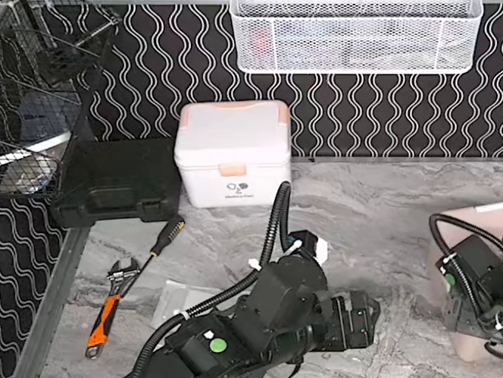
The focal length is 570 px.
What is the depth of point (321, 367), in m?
0.937
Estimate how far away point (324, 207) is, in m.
1.160
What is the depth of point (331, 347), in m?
0.669
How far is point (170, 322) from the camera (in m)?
0.572
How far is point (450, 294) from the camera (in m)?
0.800
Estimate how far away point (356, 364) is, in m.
0.939
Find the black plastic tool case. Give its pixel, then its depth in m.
(97, 184), 1.106 m
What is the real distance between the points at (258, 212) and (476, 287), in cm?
59.5
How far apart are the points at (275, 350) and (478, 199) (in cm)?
73.8
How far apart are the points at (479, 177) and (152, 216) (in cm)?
68.2
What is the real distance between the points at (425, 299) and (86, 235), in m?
0.667
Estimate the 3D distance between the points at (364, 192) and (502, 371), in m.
0.447
